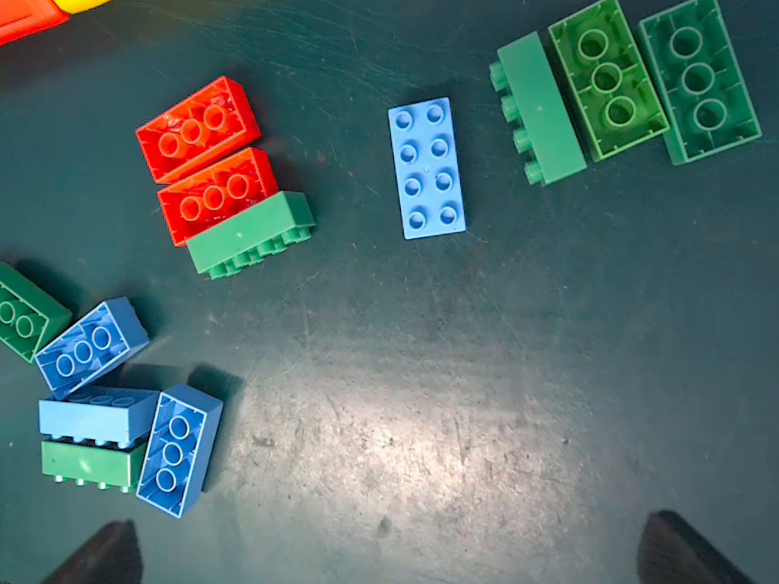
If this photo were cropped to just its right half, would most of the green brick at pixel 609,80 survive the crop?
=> yes
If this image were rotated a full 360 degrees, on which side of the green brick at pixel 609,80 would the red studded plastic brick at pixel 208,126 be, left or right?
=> left
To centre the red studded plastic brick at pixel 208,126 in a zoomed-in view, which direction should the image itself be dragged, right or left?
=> right
